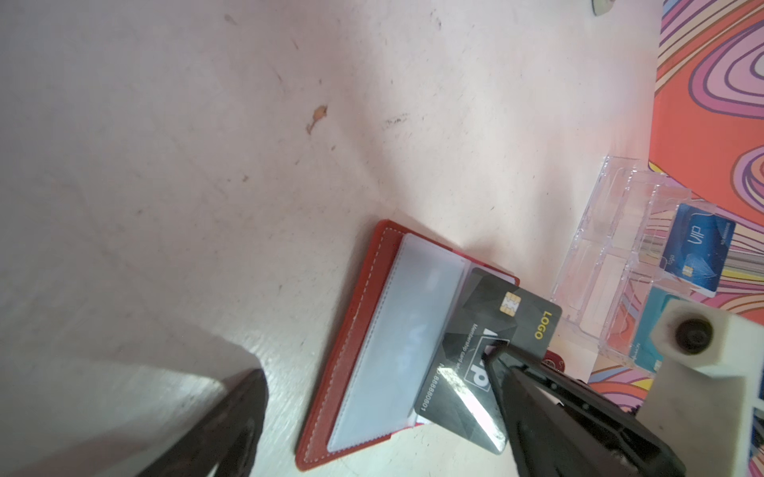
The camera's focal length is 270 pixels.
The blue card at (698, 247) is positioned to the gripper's right.
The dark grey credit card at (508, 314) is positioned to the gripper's right.
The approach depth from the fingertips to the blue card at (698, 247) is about 203mm.
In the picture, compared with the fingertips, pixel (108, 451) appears lower.
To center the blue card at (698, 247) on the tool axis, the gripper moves 361mm to the right and 62mm down.
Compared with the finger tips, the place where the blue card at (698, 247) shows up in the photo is higher.
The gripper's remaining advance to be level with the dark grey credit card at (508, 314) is 53mm.
